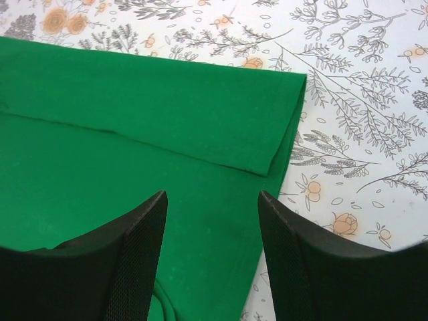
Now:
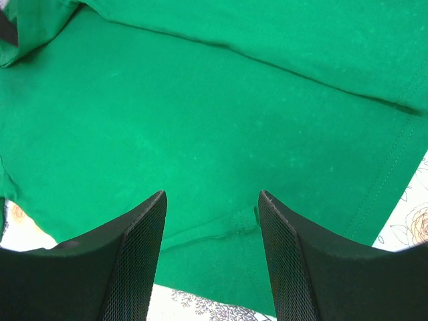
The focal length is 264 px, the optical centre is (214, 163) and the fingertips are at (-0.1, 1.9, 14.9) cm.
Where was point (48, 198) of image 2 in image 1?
out of view
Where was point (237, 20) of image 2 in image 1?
[120, 108]
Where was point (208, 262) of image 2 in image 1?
out of view
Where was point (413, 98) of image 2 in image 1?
[256, 165]
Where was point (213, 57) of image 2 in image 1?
[103, 142]
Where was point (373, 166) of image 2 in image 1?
[239, 224]
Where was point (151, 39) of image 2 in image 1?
[48, 128]
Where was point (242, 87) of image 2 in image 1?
[130, 167]
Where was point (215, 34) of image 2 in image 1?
[103, 122]
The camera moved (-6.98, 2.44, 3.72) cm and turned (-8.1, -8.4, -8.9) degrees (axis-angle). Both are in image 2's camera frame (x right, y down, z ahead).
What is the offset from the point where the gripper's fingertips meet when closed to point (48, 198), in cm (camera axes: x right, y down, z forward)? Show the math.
In image 1: out of view, so can't triangulate
Depth ≈ 31.9 cm
Right of the camera ≈ -20.3 cm
Down from the camera ≈ 4.3 cm
Offset = (right, down, depth) − fingertips = (-20.3, 4.3, 31.9) − (-0.1, 1.9, 14.9) = (-20.2, 2.4, 17.0) cm
Is that point where the fingertips would close? no
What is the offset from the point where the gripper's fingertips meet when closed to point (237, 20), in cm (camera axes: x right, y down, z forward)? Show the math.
In image 1: (120, 108)
Lens distortion: small
Without the rotation = (120, 108) rotated by (8.1, 8.4, 8.9) degrees = (171, 59)
Disparity in x = 171 − 237 = -66 px
Pixels from centre = 171 − 214 = -43 px
Depth = (focal length × move right − pixels from centre × move ahead) / disparity = (264 × (-6.98) − (-43) × 3.72) / (-66) = (-1842.72 − (-159.96)) / (-66) = -1682.76 / (-66) = 25.5 cm
Right of the camera ≈ 2.2 cm
Down from the camera ≈ -14.0 cm
Offset = (right, down, depth) − fingertips = (2.2, -14.0, 25.5) − (-0.1, 1.9, 14.9) = (2.3, -15.9, 10.6) cm
Is that point where the fingertips would close? no
